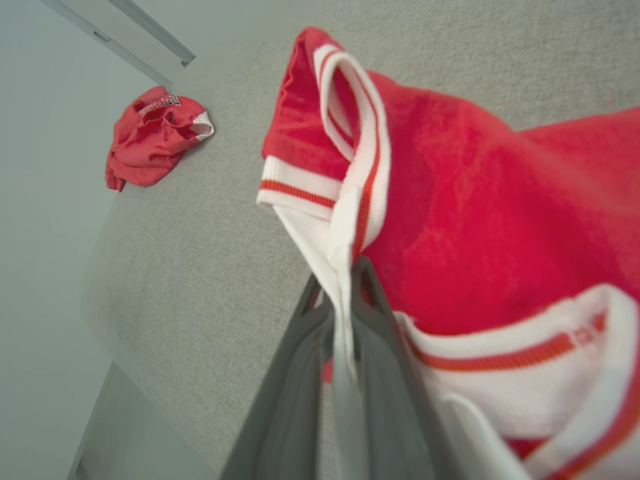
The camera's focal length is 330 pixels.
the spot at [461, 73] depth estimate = 18.9 cm.
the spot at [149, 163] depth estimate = 39.0 cm.
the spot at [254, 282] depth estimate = 23.9 cm.
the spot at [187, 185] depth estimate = 36.4 cm.
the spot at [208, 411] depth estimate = 22.6 cm.
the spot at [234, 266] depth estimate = 26.3 cm.
